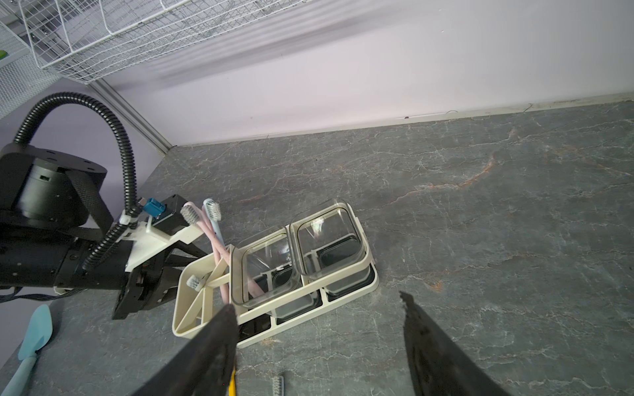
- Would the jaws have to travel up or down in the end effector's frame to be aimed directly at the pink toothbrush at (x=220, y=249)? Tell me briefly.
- It's down.
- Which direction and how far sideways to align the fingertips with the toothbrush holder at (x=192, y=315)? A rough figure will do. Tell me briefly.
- 149 millimeters to the left, roughly.
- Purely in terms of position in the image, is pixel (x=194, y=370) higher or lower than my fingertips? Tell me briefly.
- Pixel (x=194, y=370) is lower in the image.
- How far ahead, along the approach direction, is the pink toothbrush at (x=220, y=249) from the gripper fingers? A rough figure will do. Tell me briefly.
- 146 millimeters forward.
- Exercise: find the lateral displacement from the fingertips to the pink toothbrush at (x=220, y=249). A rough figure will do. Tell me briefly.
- Should be 120 millimeters to the left.
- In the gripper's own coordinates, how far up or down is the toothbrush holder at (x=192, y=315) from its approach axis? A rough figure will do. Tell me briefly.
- Go 149 millimeters down.
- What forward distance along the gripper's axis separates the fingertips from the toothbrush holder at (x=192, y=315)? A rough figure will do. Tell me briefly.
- Close to 108 millimeters.
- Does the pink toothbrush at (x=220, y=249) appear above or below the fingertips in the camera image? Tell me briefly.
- In the camera image, the pink toothbrush at (x=220, y=249) is above the fingertips.
